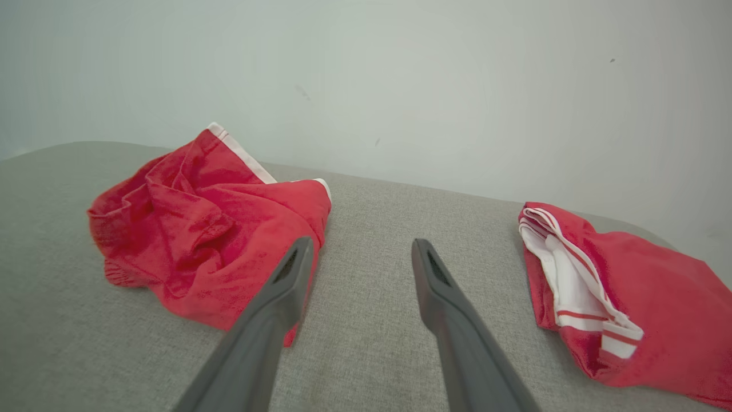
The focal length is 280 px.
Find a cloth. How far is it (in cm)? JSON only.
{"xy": [197, 225], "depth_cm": 20.4}
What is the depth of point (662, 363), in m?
0.17
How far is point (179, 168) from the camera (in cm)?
23.9
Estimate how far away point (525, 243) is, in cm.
26.7
